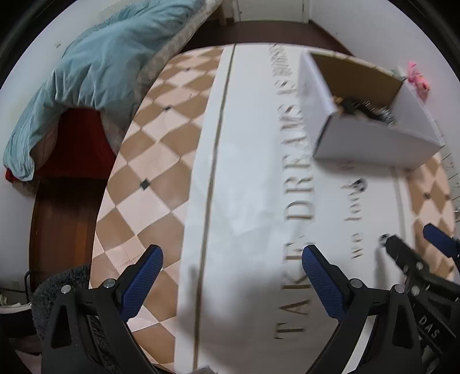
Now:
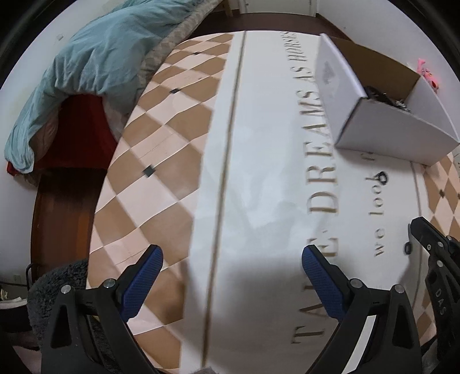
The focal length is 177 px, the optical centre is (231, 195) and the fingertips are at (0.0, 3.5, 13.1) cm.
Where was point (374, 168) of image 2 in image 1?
[353, 176]
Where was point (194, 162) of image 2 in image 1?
[184, 176]
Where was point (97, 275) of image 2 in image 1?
[99, 278]
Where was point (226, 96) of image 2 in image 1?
[214, 113]
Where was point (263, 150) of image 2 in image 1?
[245, 165]
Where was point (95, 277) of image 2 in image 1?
[97, 279]
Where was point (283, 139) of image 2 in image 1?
[264, 154]
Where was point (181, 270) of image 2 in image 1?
[174, 272]
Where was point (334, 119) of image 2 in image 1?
[312, 133]
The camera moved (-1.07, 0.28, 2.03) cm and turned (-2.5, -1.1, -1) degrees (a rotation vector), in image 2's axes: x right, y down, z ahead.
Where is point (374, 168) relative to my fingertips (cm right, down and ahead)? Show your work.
Match in image 1: (353, 176)
Lens distortion: too large to triangulate
Depth ≈ 13.5 cm
Right of the camera ≈ 14.7 cm
Down from the camera ≈ -2.8 cm
From the fingertips = (right, down, depth) − fingertips = (14.7, -2.8, 13.5) − (0.0, 3.5, 13.1) = (14.7, -6.3, 0.4) cm
Is that point where the fingertips would close? no
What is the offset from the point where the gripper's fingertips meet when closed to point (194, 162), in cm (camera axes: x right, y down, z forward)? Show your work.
Match in image 1: (184, 176)
Lens distortion: small
With the camera's turn undone = (184, 176) rotated by (2.5, 1.1, 1) degrees = (188, 167)
Disparity in x = 188 − 194 = -6 px, too small to triangulate
Depth ≈ 16.5 cm
Right of the camera = (x − centre x) × depth ÷ focal length = (194 − 231) × 16.5 ÷ 177 = -3.4 cm
Down from the camera = (y − centre y) × depth ÷ focal length = (162 − 195) × 16.5 ÷ 177 = -3.1 cm
From the fingertips = (right, down, depth) − fingertips = (-3.4, -3.1, 16.5) − (0.0, 3.5, 13.1) = (-3.4, -6.6, 3.4) cm
Is that point where the fingertips would close? no
